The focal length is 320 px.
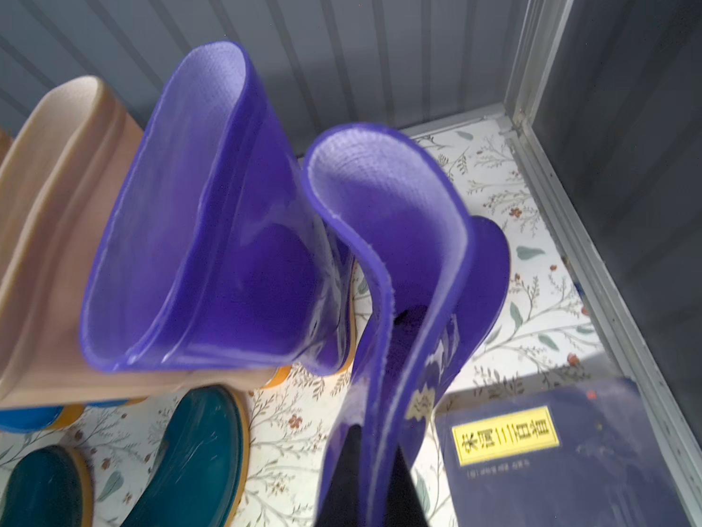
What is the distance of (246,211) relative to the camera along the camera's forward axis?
0.534ft

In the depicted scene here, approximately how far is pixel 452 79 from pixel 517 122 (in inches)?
4.79

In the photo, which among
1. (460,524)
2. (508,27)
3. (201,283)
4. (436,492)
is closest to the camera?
(201,283)

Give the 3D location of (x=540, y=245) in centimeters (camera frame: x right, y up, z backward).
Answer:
(23.0, 2.0, -36.6)

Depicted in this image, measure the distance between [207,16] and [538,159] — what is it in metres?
0.46

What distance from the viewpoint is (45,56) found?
374 mm

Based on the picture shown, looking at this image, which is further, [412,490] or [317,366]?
[317,366]

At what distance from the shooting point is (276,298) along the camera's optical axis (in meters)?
0.19

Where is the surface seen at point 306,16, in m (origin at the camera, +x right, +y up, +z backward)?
(-0.049, 0.261, -0.364)

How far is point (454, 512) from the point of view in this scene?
289mm

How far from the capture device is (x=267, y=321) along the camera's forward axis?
0.601ft

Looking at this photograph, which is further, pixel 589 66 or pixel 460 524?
pixel 589 66

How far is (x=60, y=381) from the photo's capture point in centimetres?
16.4

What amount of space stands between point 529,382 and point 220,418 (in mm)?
320

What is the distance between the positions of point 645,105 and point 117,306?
0.42m

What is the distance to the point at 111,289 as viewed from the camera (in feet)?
0.46

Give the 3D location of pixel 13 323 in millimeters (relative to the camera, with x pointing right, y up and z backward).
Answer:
(-142, -24, -146)

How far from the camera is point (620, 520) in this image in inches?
9.80

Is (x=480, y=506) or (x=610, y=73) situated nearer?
(x=480, y=506)

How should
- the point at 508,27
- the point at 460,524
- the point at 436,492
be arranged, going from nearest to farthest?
the point at 460,524 < the point at 436,492 < the point at 508,27

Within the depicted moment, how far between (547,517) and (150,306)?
1.112 ft

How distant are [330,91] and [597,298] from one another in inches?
16.47

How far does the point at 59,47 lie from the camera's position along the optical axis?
0.37 metres
